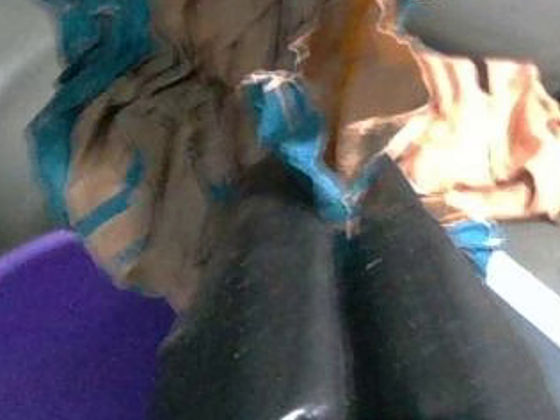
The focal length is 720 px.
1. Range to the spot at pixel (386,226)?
Somewhere near 7.4 centimeters.
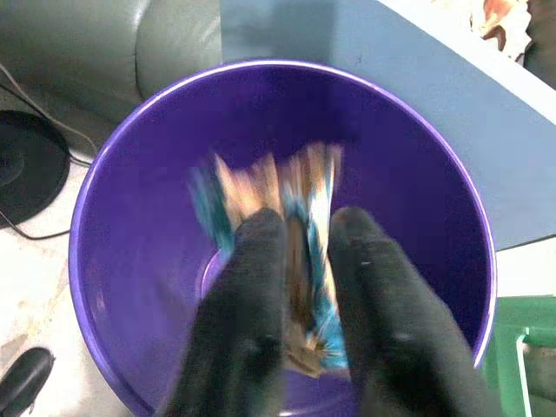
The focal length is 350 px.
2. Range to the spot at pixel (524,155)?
Somewhere near 24.7 centimeters.
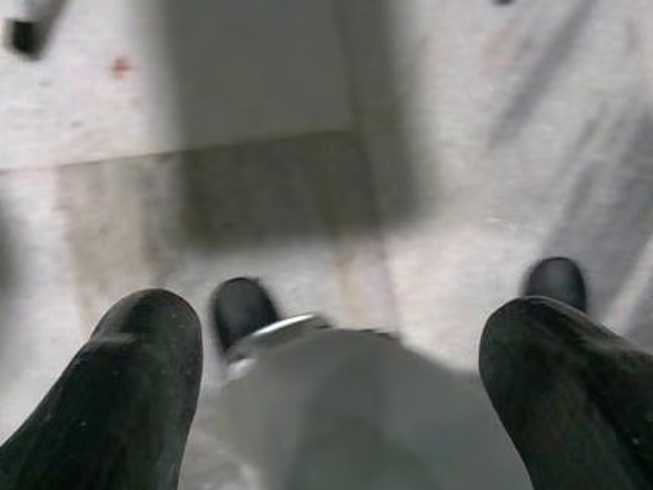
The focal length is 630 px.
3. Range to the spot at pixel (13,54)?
Somewhere near 60.4 centimeters.
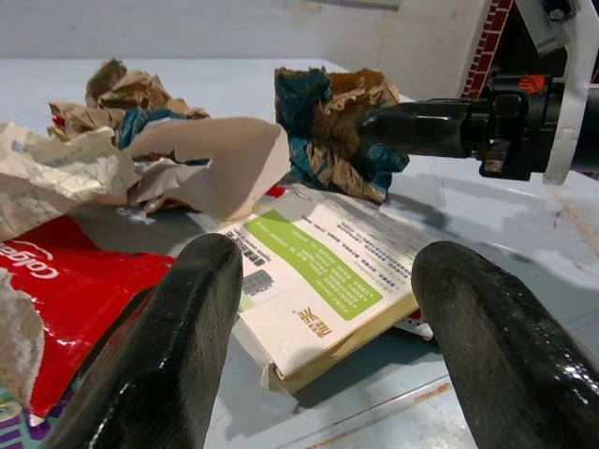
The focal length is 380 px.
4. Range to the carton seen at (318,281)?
Somewhere near 16.9 centimeters.
